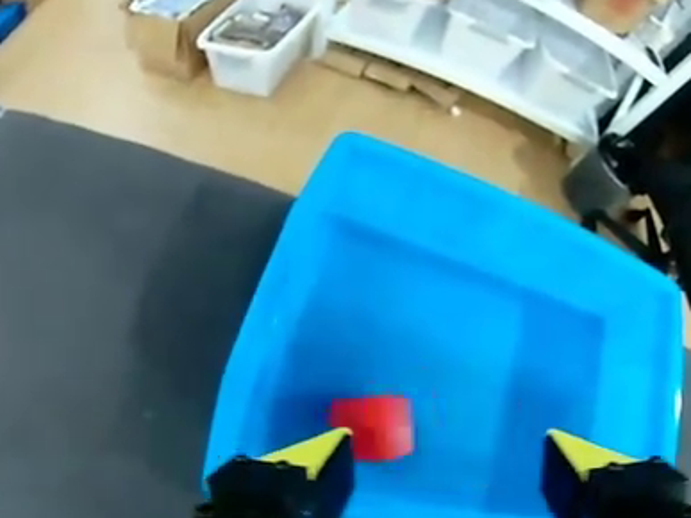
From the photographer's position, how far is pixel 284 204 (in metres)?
0.24

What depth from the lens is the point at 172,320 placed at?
0.666ft

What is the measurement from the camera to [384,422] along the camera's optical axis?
0.499 ft

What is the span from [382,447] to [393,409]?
1.8cm

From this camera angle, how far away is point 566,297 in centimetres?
21.9

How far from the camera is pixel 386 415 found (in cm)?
15.4

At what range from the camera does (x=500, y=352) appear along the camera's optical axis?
0.697 ft

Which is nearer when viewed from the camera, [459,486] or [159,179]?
[459,486]

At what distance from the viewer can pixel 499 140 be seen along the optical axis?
1.27m

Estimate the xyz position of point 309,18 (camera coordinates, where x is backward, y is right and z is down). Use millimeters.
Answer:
(-1127, -180, -829)

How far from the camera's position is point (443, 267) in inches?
8.92

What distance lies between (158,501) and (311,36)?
1.44 metres

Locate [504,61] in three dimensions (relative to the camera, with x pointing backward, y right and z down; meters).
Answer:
(-1.025, 0.466, -0.657)

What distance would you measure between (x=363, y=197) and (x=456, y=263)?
7.3 centimetres

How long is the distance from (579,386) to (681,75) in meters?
1.16

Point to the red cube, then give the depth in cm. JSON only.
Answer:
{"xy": [375, 427], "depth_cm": 15.2}

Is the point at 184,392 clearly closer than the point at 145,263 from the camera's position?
Yes
